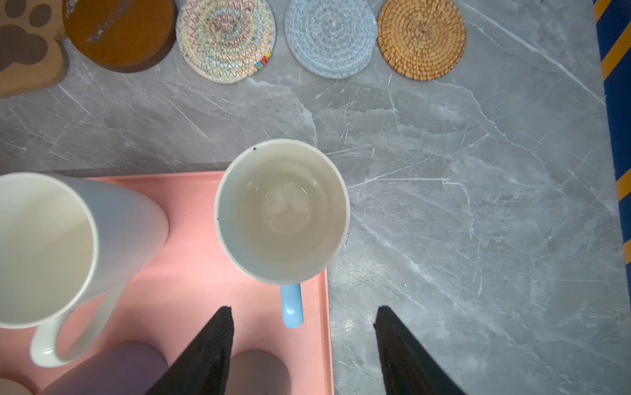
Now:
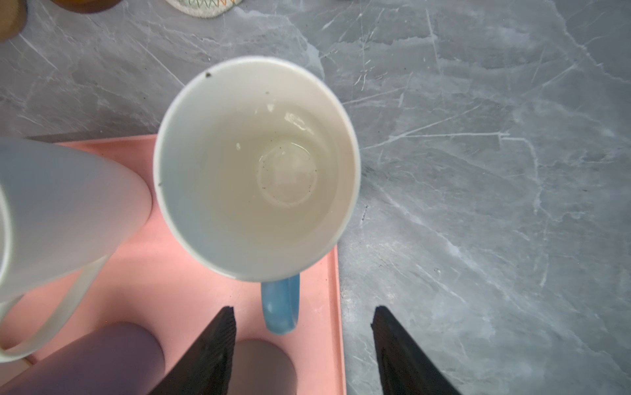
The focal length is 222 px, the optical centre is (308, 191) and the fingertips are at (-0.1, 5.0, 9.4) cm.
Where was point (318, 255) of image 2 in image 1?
[318, 269]
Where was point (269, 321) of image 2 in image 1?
[284, 320]
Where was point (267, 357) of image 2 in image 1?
[265, 366]
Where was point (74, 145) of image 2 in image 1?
[104, 180]
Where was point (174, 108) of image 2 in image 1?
[230, 169]
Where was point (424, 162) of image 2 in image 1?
[391, 199]
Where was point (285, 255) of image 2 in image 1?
[292, 270]
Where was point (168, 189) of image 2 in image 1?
[221, 222]
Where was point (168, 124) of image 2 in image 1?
[225, 179]
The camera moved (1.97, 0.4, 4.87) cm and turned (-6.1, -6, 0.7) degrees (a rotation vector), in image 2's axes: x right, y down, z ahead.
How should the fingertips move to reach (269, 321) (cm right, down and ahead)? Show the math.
Same point in image 1: (284, 320)
Lens distortion: small
Corrected for the turn = (284, 320) rotated by (6.1, 6, -0.7) degrees = (309, 290)
Disparity in x = 309 − 269 = 40 px
Pixels from centre = 309 − 308 = 1 px
Depth = (focal length × move right − pixels from centre × move ahead) / disparity = (222 × 1.97 − 1 × 4.87) / 40 = (437.34 − 4.87) / 40 = 432.47 / 40 = 10.8 cm
Right of the camera ≈ -1.9 cm
Down from the camera ≈ 6.0 cm
Offset = (right, down, depth) − fingertips = (-1.9, 6.0, 10.8) − (-0.1, 5.0, 9.4) = (-1.8, 1.0, 1.4) cm
Between the fingers? maybe
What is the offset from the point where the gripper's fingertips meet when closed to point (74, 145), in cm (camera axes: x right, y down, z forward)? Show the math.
Same point in image 1: (104, 180)
Lens distortion: small
Corrected for the turn = (104, 180) rotated by (6.1, 6, -0.7) degrees = (141, 160)
Disparity in x = 141 − 74 = 67 px
Pixels from centre = 141 − 308 = -167 px
Depth = (focal length × move right − pixels from centre × move ahead) / disparity = (222 × 1.97 − (-167) × 4.87) / 67 = (437.34 − (-813.29)) / 67 = 1250.63 / 67 = 18.7 cm
Right of the camera ≈ -19.8 cm
Down from the camera ≈ -3.6 cm
Offset = (right, down, depth) − fingertips = (-19.8, -3.6, 18.7) − (-0.1, 5.0, 9.4) = (-19.7, -8.6, 9.3) cm
Between the fingers? no
